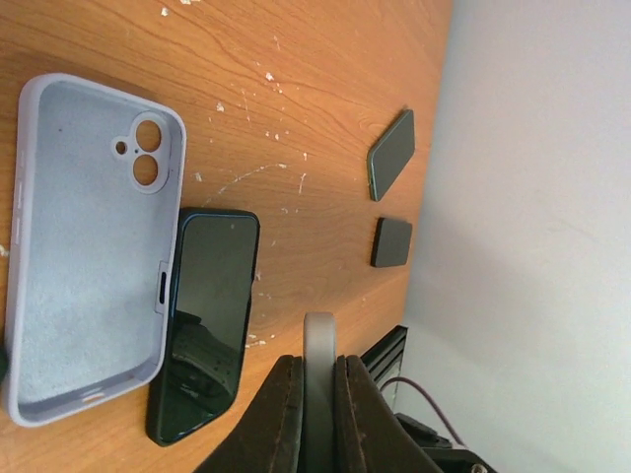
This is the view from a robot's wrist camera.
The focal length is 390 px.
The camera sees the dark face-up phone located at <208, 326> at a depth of 25.2 cm.
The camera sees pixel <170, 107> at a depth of 21.0 cm.
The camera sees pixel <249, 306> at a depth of 28.6 cm.
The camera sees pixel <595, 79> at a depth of 60.7 cm.
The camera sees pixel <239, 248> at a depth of 26.4 cm.
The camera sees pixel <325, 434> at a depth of 8.6 cm.
